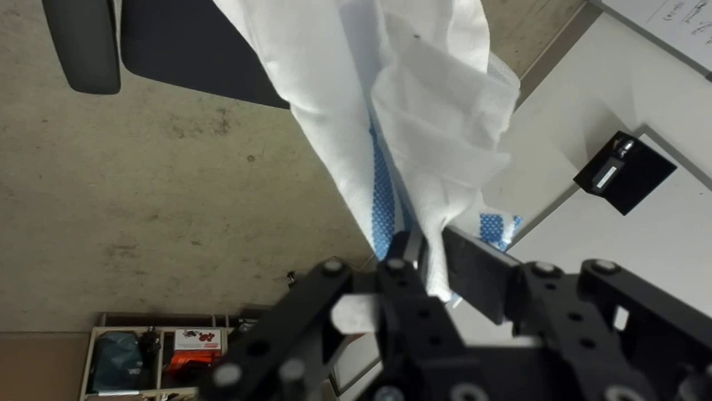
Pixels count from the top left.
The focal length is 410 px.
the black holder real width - 18.6cm
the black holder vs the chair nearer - the chair
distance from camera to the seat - 99.5cm
